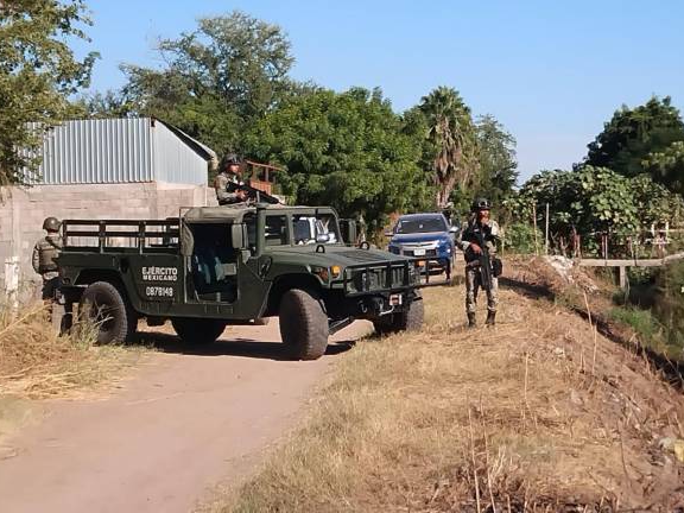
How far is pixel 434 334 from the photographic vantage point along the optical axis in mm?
13071

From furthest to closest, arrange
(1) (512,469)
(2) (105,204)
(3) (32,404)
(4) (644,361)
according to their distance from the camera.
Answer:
(2) (105,204) → (4) (644,361) → (3) (32,404) → (1) (512,469)

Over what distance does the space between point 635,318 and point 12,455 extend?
15929 mm

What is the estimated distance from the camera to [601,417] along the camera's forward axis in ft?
29.6

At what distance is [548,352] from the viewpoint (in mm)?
11649

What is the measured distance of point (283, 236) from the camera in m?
13.0

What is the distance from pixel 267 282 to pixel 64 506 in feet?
19.7

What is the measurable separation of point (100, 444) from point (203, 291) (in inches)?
194

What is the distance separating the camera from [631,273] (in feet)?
87.4

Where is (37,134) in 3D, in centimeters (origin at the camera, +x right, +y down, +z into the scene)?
(-518, -207, 1674)

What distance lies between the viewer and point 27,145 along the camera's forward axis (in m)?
16.6

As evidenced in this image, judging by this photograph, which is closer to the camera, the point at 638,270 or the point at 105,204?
the point at 105,204

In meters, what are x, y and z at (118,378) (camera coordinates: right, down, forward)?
(-2.50, 1.36, 11.01)

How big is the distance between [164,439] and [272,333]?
6.79 m

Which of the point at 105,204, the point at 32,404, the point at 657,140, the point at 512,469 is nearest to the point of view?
the point at 512,469

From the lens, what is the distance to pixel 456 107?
58853mm

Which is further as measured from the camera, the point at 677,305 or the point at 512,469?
the point at 677,305

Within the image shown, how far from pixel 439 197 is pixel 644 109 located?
16134mm

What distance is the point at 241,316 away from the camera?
12.5 metres

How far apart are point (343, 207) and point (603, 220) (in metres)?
12.5

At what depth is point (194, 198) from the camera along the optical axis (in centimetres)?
1946

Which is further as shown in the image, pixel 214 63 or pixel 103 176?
pixel 214 63

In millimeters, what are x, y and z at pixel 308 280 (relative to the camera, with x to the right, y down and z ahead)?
(-416, 299, 12196)
